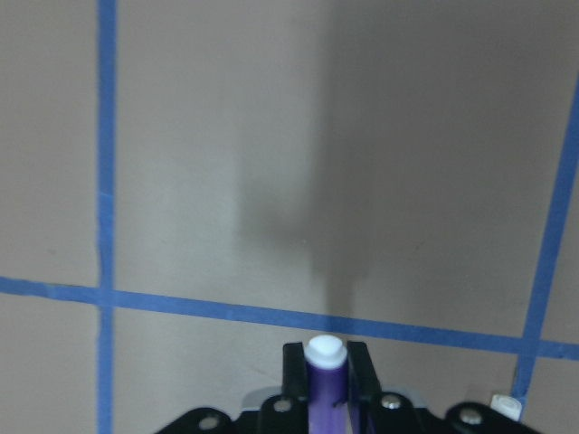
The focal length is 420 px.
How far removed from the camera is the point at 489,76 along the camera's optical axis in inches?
8.21

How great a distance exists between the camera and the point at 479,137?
0.214 meters

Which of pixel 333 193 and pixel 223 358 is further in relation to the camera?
pixel 223 358

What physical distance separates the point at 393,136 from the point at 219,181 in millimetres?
94

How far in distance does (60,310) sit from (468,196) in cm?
23.6

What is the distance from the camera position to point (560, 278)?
0.745 feet

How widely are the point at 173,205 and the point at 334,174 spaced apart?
0.088m

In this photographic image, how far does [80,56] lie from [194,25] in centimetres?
6.1

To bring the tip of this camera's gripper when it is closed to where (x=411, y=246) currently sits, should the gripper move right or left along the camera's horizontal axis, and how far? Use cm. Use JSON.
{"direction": "right", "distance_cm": 5.2}

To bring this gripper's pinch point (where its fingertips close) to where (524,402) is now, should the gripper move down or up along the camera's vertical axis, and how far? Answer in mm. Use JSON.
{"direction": "down", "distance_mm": 49}

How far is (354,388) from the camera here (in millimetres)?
138

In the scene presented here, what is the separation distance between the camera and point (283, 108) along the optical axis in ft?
0.705

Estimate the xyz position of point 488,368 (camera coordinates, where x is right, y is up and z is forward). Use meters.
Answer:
(0.112, -0.085, 0.238)

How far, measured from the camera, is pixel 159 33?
210 mm

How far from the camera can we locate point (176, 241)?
0.757 feet

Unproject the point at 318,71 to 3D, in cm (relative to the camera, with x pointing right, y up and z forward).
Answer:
(1.4, 7.4, 21.1)

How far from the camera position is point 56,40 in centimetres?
21.2

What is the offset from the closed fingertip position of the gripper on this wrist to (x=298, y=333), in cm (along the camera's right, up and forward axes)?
(-0.8, -0.8, 7.8)

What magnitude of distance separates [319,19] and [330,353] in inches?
6.17

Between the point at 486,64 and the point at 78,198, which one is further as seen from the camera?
the point at 78,198

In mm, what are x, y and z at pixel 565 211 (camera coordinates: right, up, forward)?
(144, 4, 220)

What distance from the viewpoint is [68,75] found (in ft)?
0.706

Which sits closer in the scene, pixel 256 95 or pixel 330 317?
pixel 256 95

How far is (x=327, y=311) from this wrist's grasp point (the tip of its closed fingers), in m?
0.075

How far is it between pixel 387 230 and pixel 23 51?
0.690 feet
